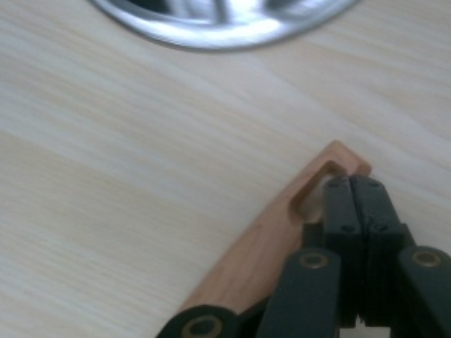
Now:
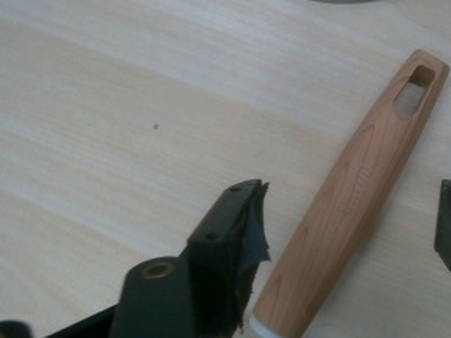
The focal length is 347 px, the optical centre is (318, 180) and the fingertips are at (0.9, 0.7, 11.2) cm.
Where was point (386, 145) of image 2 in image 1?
[272, 251]
